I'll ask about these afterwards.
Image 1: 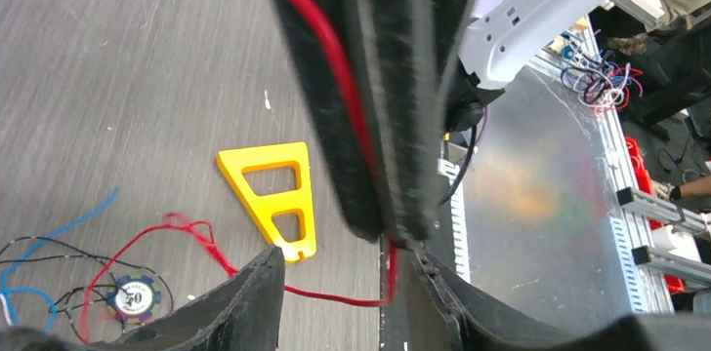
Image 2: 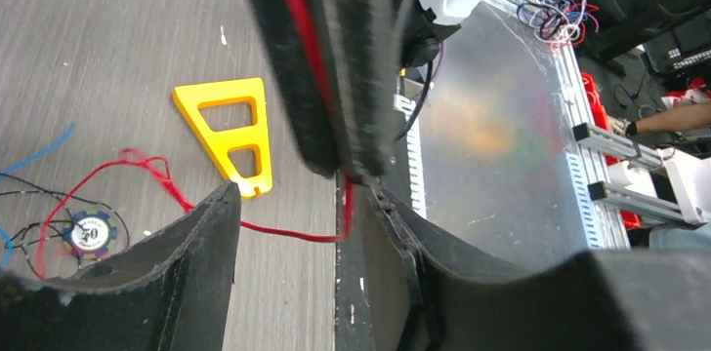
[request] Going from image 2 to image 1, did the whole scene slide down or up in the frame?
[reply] Down.
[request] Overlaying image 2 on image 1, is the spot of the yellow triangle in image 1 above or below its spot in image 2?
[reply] Below.
